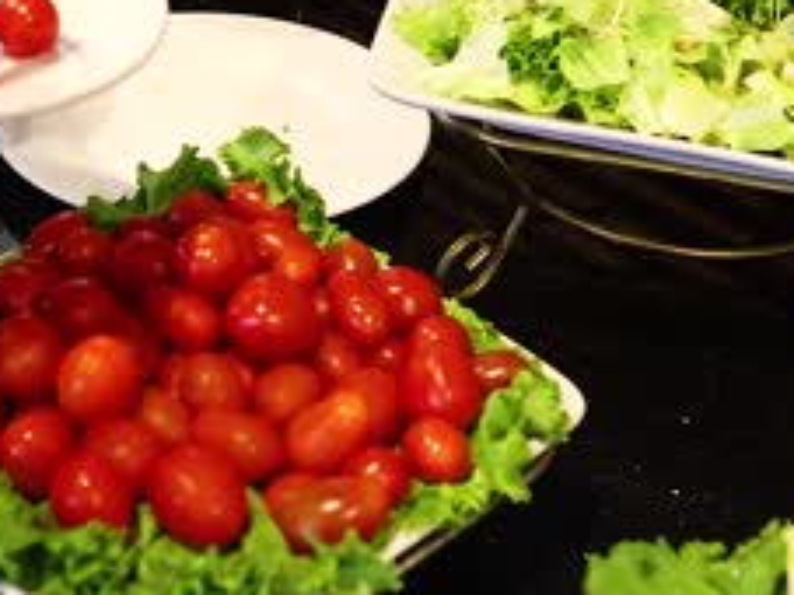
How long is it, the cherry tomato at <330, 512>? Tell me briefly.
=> About 3.7 cm, I think.
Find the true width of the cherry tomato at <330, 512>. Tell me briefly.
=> Roughly 2.2 cm.
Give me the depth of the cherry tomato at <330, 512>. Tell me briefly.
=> 68.1 cm.
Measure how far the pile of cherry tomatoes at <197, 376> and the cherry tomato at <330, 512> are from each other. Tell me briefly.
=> Close to 7.7 cm.
